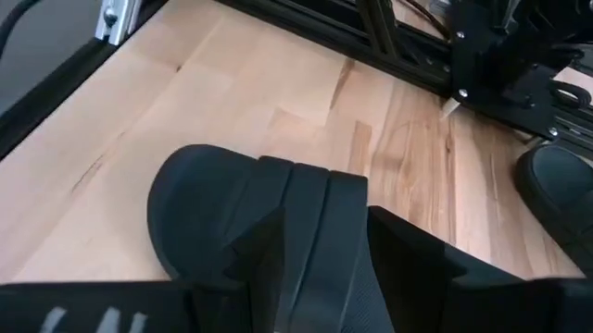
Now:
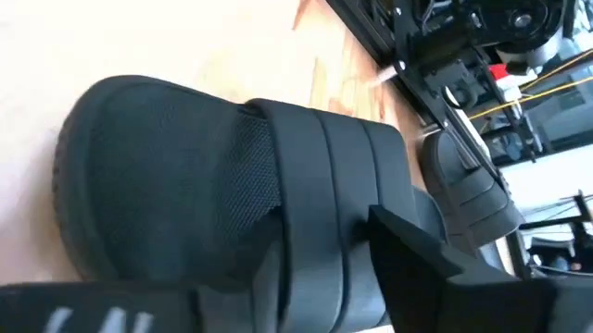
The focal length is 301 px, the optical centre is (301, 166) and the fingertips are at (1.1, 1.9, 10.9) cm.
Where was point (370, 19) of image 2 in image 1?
[414, 65]
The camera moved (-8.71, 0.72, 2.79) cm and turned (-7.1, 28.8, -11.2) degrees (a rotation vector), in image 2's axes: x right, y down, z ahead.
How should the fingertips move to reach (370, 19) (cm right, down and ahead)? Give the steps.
In image 1: (414, 65)
Lens distortion: small
Without the rotation = (414, 65) rotated by (7.1, -28.8, 11.2) degrees = (280, 39)
Shift in x = 280 - 370 = -90 px
Pixels from centre = 280 - 301 = -21 px
Depth = (focal length * move right - pixels from centre * move ahead) / shift = (301 * (-8.71) - (-21) * 2.79) / (-90) = (-2621.71 - (-58.59)) / (-90) = -2563.12 / (-90) = 28.5 cm
Right of the camera = (x - centre x) * depth / focal length = (370 - 301) * 28.5 / 301 = 6.5 cm
Down from the camera = (y - centre y) * depth / focal length = (19 - 166) * 28.5 / 301 = -13.9 cm
Offset = (right, down, depth) - fingertips = (6.5, -13.9, 28.5) - (1.1, 1.9, 10.9) = (5.4, -15.8, 17.6) cm
Between the fingers? no
